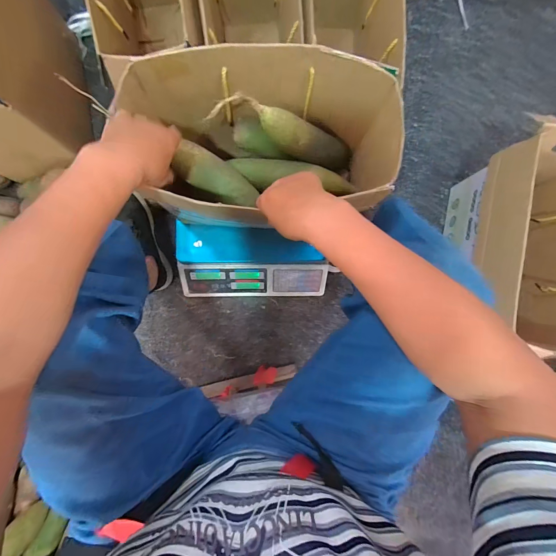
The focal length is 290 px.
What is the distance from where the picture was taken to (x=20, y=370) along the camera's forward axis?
0.198 meters

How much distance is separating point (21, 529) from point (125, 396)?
1.803 feet

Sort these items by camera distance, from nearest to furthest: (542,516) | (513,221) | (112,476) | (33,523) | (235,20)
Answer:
(542,516) → (112,476) → (513,221) → (33,523) → (235,20)

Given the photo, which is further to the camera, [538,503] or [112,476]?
[112,476]

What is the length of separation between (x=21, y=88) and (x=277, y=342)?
716 millimetres

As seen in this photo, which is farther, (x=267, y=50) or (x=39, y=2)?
(x=39, y=2)

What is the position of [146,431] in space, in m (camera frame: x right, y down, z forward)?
(-0.144, 0.168, 0.323)

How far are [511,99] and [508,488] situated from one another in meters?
0.963

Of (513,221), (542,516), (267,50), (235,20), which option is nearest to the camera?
(542,516)

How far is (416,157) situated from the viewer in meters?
0.767

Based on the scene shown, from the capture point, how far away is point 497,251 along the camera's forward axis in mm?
523

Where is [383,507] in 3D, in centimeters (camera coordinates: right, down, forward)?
(14.2, 31.0, 39.7)

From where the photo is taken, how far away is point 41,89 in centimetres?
58.2

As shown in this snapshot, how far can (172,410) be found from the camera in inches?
14.00

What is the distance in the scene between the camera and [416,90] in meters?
0.759

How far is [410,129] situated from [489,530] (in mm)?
833

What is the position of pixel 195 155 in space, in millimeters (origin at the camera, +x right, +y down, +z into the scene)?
(-122, -180, 434)

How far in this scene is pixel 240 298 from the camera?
716mm

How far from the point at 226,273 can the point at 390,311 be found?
1.503ft

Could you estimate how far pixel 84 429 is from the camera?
0.906 feet

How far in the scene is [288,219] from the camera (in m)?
0.301

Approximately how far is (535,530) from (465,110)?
921 millimetres

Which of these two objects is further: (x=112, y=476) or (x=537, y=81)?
(x=537, y=81)
